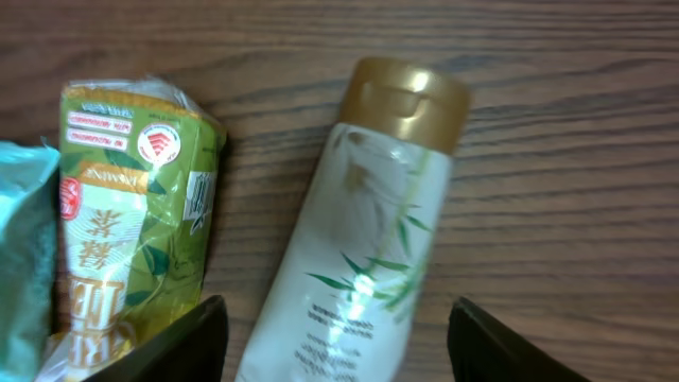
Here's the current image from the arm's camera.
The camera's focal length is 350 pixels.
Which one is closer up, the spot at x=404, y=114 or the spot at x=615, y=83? The spot at x=404, y=114.
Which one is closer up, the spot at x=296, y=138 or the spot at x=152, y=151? The spot at x=152, y=151.
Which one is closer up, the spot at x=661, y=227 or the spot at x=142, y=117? The spot at x=142, y=117.
